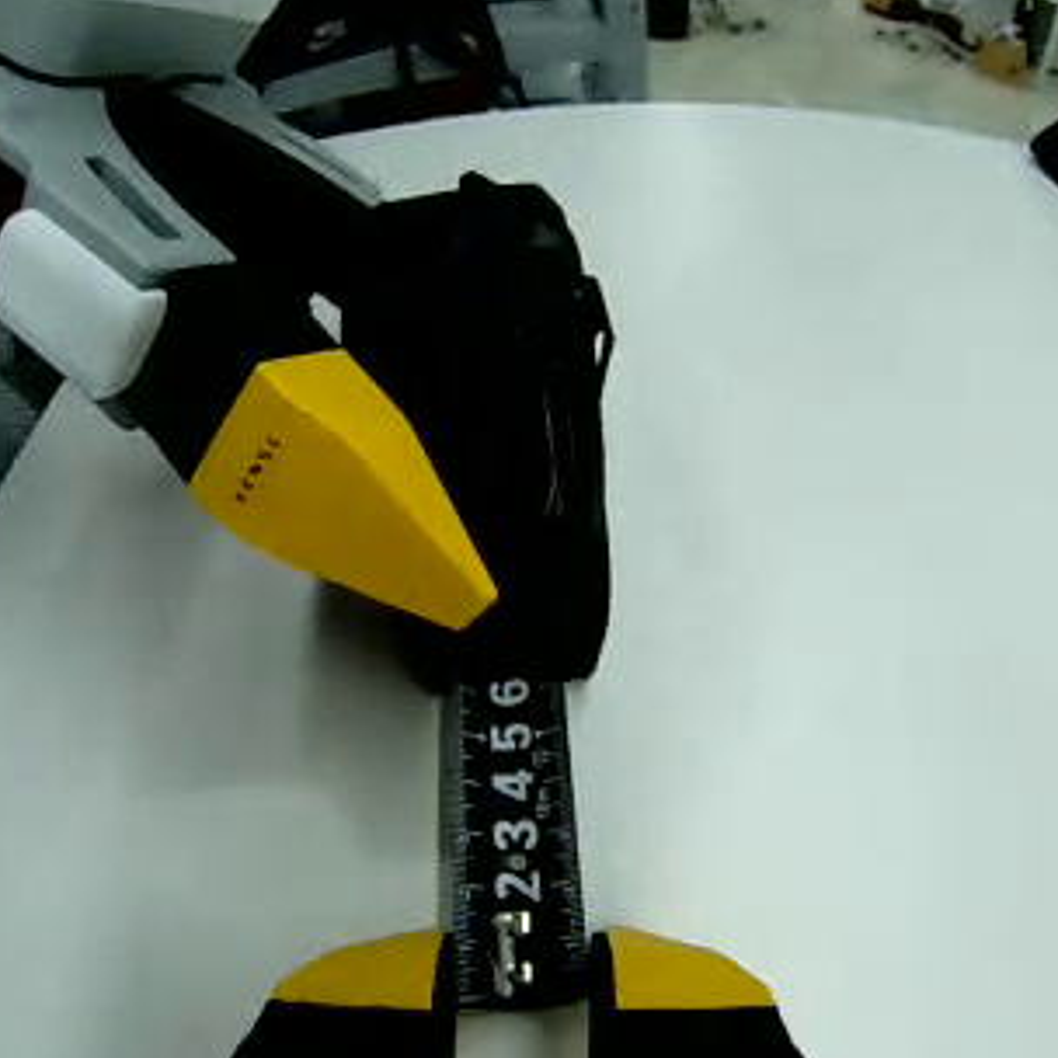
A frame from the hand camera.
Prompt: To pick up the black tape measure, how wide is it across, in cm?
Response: approximately 2.2 cm

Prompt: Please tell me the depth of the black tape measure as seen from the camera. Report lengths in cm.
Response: approximately 12.7 cm

